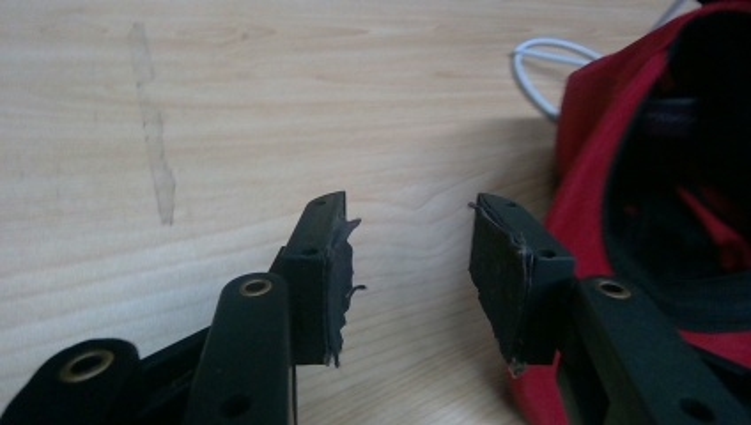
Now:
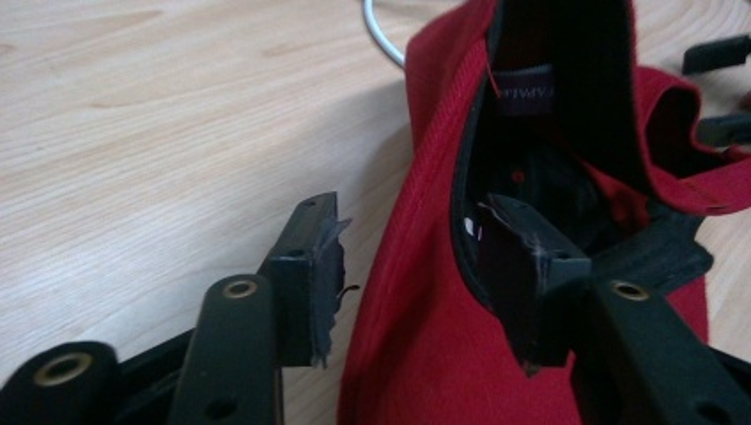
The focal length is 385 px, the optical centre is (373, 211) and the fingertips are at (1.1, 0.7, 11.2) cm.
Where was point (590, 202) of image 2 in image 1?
[699, 244]
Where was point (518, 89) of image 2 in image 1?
[661, 115]
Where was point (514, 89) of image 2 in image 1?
[658, 115]
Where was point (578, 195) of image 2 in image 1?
[687, 236]
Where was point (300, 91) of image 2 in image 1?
[459, 104]
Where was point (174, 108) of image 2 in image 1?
[370, 93]
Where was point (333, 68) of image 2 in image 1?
[486, 95]
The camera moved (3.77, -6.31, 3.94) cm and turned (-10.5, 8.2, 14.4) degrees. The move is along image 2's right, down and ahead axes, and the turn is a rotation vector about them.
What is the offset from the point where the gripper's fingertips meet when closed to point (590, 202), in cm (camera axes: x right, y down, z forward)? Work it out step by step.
In image 1: (699, 244)
Lens distortion: small
Corrected for the turn = (699, 244) rotated by (10.5, -8.2, -14.4) degrees = (609, 105)
Disparity in y = 105 - 202 = -97 px
Pixels from centre = 105 - 211 = -106 px
Depth = (focal length × move down - pixels from centre × move ahead) / disparity = (385 × (-6.31) - (-106) × 3.94) / (-97) = (-2429.35 - (-417.64)) / (-97) = -2011.71 / (-97) = 20.7 cm
Right of the camera = (x - centre x) × depth / focal length = (590 - 373) × 20.7 / 385 = 11.7 cm
Down from the camera = (y - centre y) × depth / focal length = (202 - 211) × 20.7 / 385 = -0.5 cm
Offset = (right, down, depth) - fingertips = (11.7, -0.5, 20.7) - (1.1, 0.7, 11.2) = (10.6, -1.2, 9.5) cm
Between the fingers? no
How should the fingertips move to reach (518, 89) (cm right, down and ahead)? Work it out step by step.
In image 1: (661, 115)
Lens distortion: small
Corrected for the turn = (661, 115) rotated by (10.5, -8.2, -14.4) degrees = (562, -15)
Disparity in y = -15 - 89 = -104 px
Pixels from centre = -15 - 211 = -226 px
Depth = (focal length × move down - pixels from centre × move ahead) / disparity = (385 × (-6.31) - (-226) × 3.94) / (-104) = (-2429.35 - (-890.44)) / (-104) = -1538.91 / (-104) = 14.8 cm
Right of the camera = (x - centre x) × depth / focal length = (518 - 373) × 14.8 / 385 = 5.6 cm
Down from the camera = (y - centre y) × depth / focal length = (89 - 211) × 14.8 / 385 = -4.7 cm
Offset = (right, down, depth) - fingertips = (5.6, -4.7, 14.8) - (1.1, 0.7, 11.2) = (4.5, -5.4, 3.6) cm
Between the fingers? no
